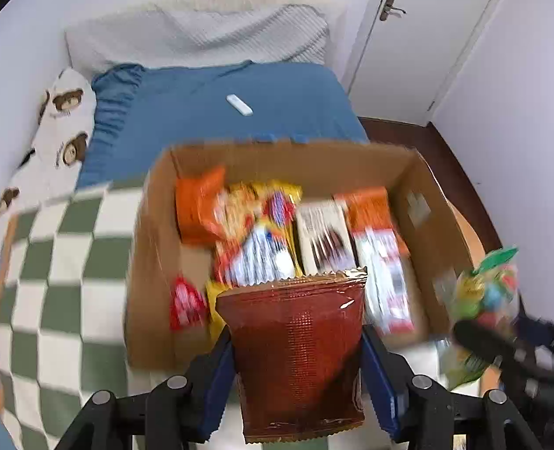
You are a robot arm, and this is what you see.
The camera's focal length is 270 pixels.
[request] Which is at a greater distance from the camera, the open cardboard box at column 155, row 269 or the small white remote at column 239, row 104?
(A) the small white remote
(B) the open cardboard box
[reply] A
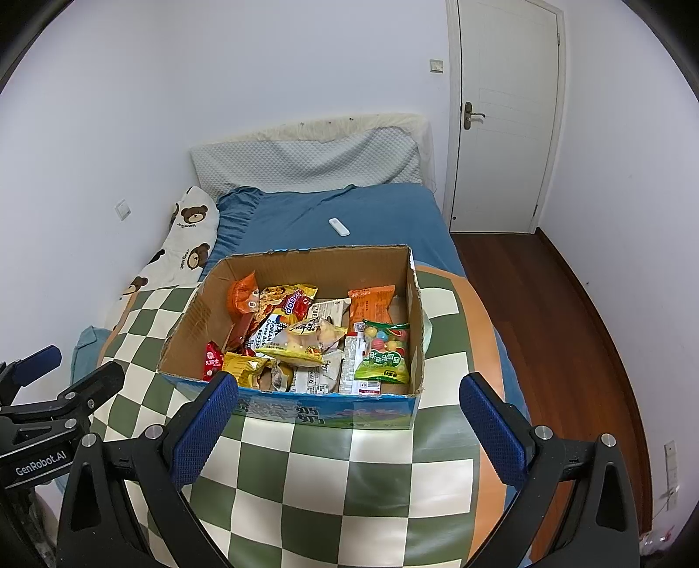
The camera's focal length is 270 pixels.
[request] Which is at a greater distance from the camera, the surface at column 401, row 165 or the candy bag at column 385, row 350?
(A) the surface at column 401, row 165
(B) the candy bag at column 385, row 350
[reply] A
